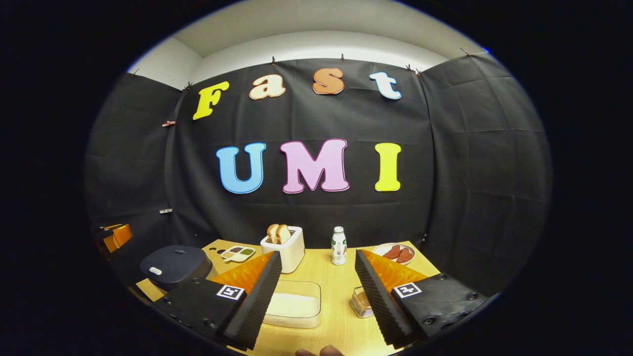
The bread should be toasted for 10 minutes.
Roughly how far is the toaster at column 284, row 247 from the bottle at column 339, row 245 in the actual scene? I need it in centimeters.
=> 21.7 centimeters
Give me the depth of the bottle at column 339, row 245. I need it in centimeters.
=> 58.6 centimeters
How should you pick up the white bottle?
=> Close your jaws gently around the middle of its body and keep it upright as you lift it.
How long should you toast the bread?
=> 10 minutes
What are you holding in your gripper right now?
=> Your gripper is open and isn't holding anything.
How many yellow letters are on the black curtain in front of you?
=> There are two yellow letters on the curtain.
Tell me the distance between the camera and pixel column 323, row 96. I need it in centimeters.
=> 83.2 centimeters
how far is pixel column 323, row 96 from the plate at column 395, row 252 in real life
I need it in centimeters.
=> 104.2 centimeters
